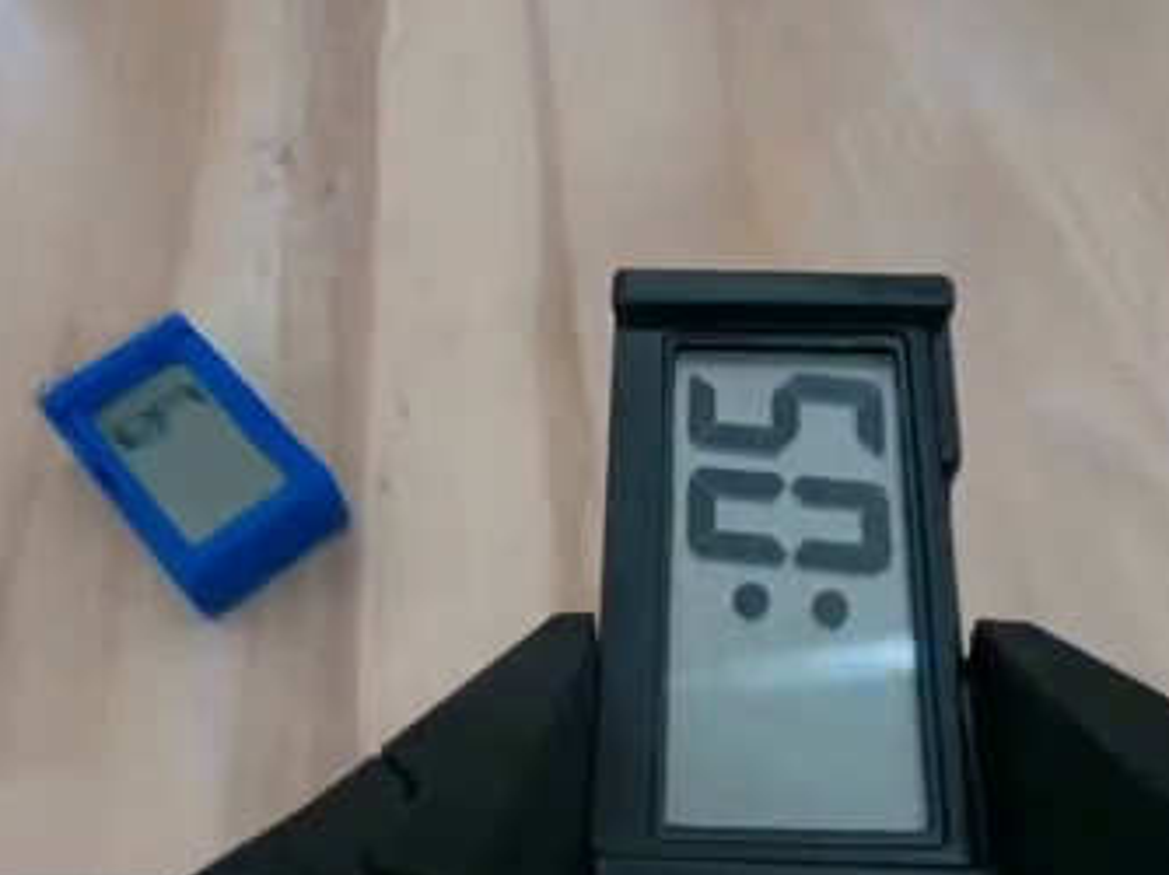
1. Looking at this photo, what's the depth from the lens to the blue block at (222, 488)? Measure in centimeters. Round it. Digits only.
22
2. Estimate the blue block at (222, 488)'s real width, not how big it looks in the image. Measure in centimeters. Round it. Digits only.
3
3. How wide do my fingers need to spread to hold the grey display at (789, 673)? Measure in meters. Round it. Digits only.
0.02
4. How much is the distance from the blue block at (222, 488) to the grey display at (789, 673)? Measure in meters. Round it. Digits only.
0.16
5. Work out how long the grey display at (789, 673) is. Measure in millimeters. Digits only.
41
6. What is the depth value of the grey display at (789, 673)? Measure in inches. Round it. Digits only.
4
